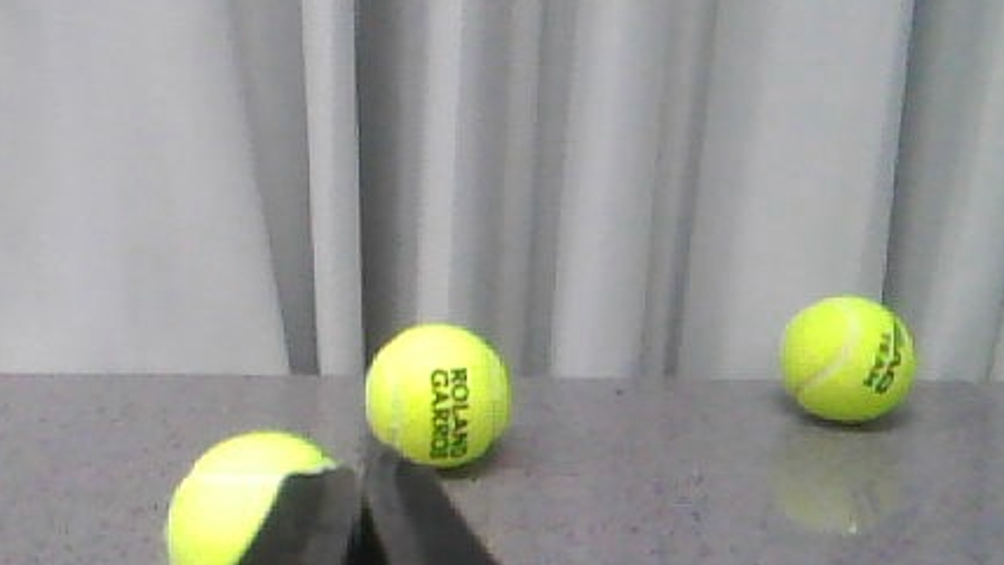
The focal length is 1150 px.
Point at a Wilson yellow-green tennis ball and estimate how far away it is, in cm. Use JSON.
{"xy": [848, 350], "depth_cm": 58.5}
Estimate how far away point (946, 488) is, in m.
0.533
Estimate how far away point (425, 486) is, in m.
0.114
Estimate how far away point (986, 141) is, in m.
0.652
